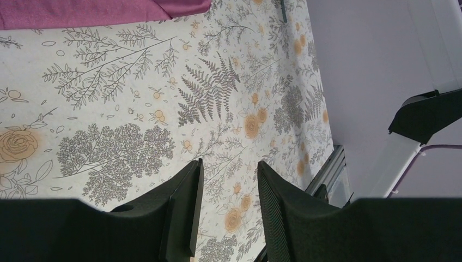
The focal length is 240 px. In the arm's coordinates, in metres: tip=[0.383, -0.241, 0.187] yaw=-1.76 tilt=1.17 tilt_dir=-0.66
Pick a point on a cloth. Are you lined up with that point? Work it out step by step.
Cloth: pixel (24, 13)
Where the gripper would land if lowered vertically: (118, 158)
Gap right in the picture ≈ -0.090 m
Gap up in the picture ≈ 0.121 m
Picture right, in the arm's axes = (cos(yaw), sin(yaw)) = (cos(-1.76), sin(-1.76)) = (-0.188, -0.982)
Picture up, in the arm's axes = (-sin(yaw), cos(yaw)) = (0.982, -0.188)
Move = gap right × picture right + gap up × picture up = -0.090 × (-0.188, -0.982) + 0.121 × (0.982, -0.188) = (0.136, 0.066) m
New position = tip + move = (0.383, -0.241) + (0.136, 0.066) = (0.519, -0.175) m
Length of the move = √(0.136² + 0.066²) = 0.151 m
Lined up (within 0.02 m)? 0.151 ≥ 0.02, so no
